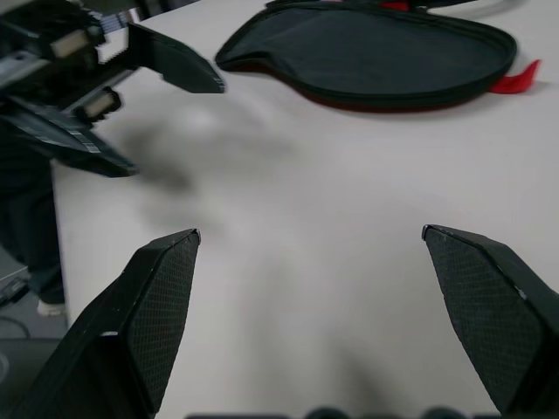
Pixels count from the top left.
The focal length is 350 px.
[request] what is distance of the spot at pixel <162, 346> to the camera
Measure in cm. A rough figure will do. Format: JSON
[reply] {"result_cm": 7}
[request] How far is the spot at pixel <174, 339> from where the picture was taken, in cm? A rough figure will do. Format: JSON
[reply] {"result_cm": 8}
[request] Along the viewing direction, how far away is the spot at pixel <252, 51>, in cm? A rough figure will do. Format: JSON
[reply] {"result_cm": 32}
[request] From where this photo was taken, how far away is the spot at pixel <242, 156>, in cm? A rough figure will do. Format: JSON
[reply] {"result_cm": 25}
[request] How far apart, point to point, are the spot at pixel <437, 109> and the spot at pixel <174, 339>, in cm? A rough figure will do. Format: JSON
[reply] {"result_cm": 24}
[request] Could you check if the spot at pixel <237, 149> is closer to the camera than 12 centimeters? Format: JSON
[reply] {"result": false}
